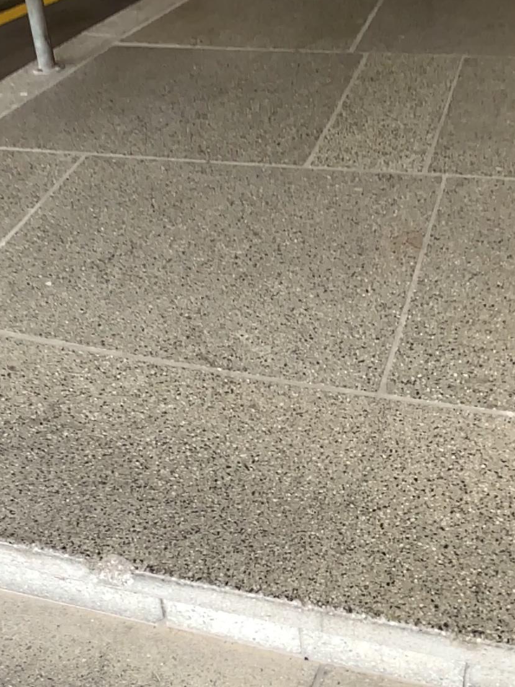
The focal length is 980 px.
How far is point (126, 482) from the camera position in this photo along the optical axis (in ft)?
4.18

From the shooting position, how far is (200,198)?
6.41 ft

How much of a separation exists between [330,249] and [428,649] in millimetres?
837

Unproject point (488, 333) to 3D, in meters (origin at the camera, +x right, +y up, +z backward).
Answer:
(0.35, 0.02, -1.50)

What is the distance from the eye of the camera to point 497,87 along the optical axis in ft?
7.73

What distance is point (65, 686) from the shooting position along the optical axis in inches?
46.7

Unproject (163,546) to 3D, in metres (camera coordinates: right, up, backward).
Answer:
(-0.11, -0.25, -1.17)

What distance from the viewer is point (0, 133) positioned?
7.52 ft

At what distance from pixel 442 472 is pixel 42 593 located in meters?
0.56

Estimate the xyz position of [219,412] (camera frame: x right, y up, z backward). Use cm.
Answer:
(-5, -10, -138)

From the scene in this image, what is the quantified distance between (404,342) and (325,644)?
0.52 metres

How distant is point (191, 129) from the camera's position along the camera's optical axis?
2.26 m

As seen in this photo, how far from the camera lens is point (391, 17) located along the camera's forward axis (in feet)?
9.36

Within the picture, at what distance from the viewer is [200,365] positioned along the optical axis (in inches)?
58.4

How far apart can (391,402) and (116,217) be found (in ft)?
2.54

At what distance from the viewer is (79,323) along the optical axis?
160cm
